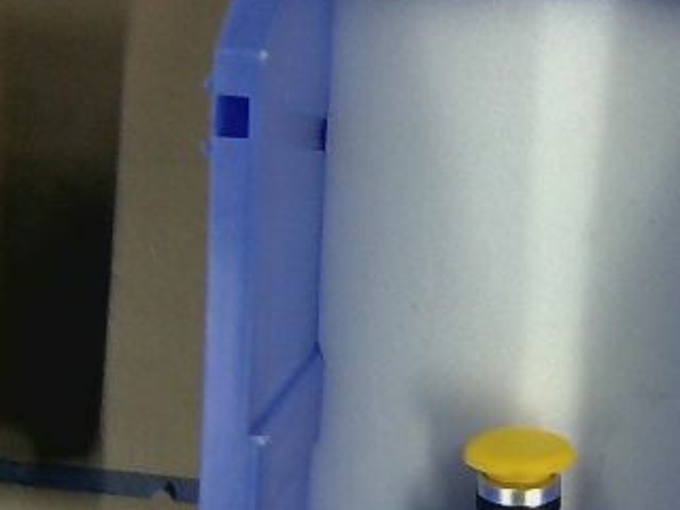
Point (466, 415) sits 0.359 metres from the camera.
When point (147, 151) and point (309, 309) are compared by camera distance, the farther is point (147, 151).
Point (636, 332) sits 0.350 metres from the camera.
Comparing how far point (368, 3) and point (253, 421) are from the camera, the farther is point (368, 3).
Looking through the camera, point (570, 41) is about 0.346 metres away.
